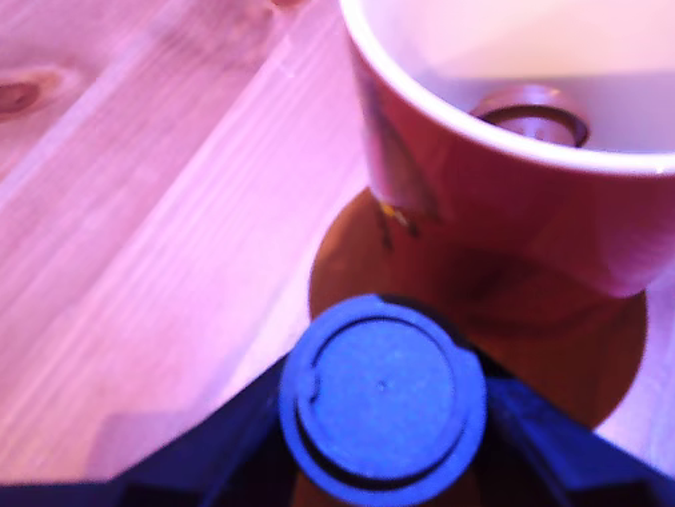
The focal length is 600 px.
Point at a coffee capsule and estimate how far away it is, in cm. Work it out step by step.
Position in the image: (380, 398)
Edge pixels: (296, 343), (466, 470)
Span in the image = √((466 − 296)² + (470 − 343)²) = 212 px
True span ≈ 3.2 cm
Depth = focal length × true span / span in the image = 600 × 3.2 / 212 = 9.1 cm
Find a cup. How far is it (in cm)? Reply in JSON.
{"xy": [552, 194], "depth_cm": 8.4}
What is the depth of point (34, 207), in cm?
17.2
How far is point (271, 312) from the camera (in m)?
0.15
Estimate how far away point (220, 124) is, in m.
0.19
